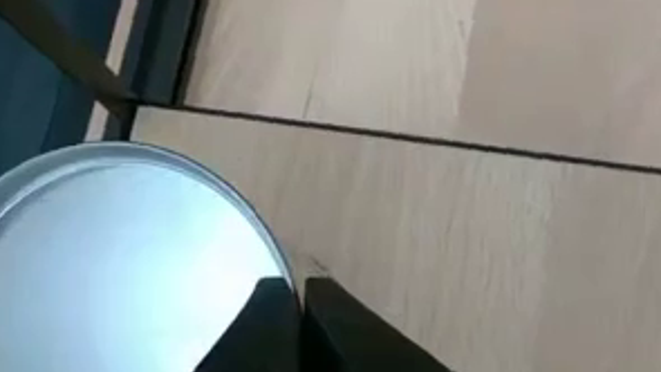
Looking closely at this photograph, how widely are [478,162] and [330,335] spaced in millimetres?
127

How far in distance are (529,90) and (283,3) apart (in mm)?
93

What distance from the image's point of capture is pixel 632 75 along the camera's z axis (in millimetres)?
252

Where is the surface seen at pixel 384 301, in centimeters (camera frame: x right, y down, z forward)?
(1.3, 3.1, 19.8)

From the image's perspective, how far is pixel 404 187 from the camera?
0.671 ft

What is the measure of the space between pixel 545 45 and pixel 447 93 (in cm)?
3.6

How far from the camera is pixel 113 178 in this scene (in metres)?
0.119

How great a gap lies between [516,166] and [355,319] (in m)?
0.122

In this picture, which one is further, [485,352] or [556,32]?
[556,32]

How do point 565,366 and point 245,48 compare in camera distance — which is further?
point 245,48

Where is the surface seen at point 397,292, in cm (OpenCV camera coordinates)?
(1.7, 2.8, 19.8)

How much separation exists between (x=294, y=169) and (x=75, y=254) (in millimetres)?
99

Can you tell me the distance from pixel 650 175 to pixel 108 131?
17.0 centimetres

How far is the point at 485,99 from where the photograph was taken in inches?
10.06

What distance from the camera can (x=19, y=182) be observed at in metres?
0.118

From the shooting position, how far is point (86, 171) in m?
0.119

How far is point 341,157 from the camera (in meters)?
0.209

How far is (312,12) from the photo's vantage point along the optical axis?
271 millimetres

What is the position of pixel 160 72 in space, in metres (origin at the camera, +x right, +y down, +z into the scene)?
(-0.061, -0.041, 0.254)

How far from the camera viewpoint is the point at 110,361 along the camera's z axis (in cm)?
11.5

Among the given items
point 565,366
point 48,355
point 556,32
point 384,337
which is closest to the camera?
point 384,337

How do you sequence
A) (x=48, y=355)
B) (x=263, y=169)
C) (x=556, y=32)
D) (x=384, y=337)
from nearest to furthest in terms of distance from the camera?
(x=384, y=337) < (x=48, y=355) < (x=263, y=169) < (x=556, y=32)

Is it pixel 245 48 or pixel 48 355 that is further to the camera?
pixel 245 48
